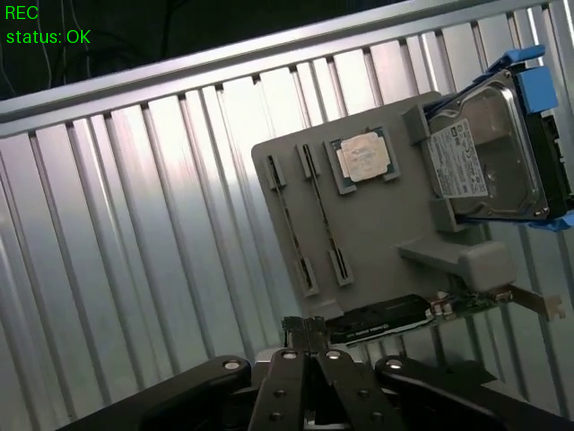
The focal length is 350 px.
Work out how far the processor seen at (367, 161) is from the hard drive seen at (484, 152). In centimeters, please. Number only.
11.3
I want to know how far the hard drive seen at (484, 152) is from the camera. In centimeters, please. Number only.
25.9
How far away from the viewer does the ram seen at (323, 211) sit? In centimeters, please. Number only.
35.3
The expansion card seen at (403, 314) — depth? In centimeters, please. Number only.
29.8
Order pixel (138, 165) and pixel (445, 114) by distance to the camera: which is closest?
pixel (445, 114)
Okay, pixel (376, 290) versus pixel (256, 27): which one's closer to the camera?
pixel (376, 290)
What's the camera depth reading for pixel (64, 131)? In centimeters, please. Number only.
36.4
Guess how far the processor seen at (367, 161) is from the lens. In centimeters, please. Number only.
35.0
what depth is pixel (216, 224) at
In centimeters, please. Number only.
36.9
